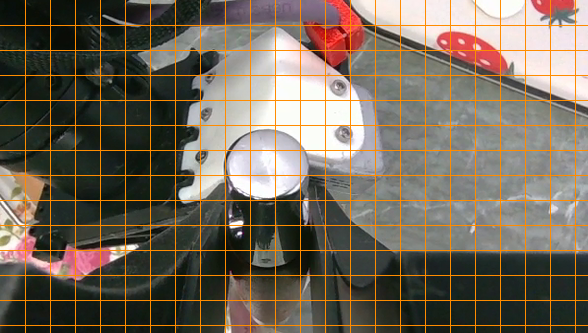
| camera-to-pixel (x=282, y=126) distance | 5.4 inches |
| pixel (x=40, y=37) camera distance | 4.9 inches |
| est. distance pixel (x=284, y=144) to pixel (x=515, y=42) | 13.6 inches |
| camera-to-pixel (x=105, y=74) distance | 5.6 inches |
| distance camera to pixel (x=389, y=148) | 13.3 inches |
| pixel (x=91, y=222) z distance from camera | 6.8 inches |
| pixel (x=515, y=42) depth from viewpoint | 14.6 inches |
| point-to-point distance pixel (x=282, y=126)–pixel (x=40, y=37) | 3.0 inches |
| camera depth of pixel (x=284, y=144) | 4.3 inches |
